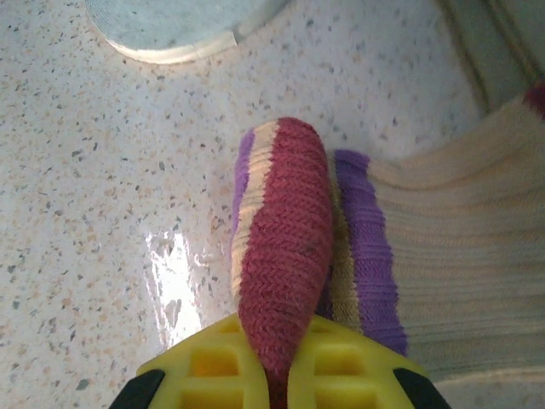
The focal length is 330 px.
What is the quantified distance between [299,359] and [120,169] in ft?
0.397

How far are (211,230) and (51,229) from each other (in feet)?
0.251

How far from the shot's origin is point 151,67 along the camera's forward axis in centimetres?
16.4

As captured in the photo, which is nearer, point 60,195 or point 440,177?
point 440,177

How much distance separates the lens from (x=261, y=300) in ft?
0.235

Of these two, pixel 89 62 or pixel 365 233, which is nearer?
pixel 365 233

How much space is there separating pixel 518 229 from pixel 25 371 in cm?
18.6

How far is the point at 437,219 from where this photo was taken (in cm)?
11.0

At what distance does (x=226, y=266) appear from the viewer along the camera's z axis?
126mm

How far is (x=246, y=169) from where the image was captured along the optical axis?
0.094 metres

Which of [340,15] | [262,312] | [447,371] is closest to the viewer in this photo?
[262,312]

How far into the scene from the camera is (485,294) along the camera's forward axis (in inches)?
4.02

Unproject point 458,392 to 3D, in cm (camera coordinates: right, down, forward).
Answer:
(5.5, 5.5, 9.8)

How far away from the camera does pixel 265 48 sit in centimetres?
15.2

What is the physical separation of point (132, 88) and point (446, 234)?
153 mm

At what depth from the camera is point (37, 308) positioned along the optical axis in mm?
137

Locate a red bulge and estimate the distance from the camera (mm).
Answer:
(283, 239), 78 mm

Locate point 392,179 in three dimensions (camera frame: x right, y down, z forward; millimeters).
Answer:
(41, -10, 114)
